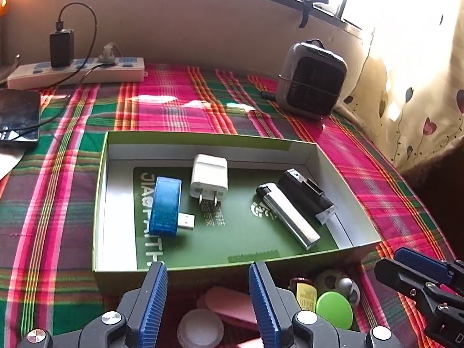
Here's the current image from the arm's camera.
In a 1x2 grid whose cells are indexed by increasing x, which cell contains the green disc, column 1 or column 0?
column 1
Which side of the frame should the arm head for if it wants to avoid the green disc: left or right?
left
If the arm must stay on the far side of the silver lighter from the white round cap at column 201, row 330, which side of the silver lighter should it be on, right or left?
right
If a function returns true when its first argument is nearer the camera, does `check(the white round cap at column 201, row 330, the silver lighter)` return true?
yes
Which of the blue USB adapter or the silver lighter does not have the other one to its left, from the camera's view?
the blue USB adapter
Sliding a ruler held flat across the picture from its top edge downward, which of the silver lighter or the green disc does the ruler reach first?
the silver lighter
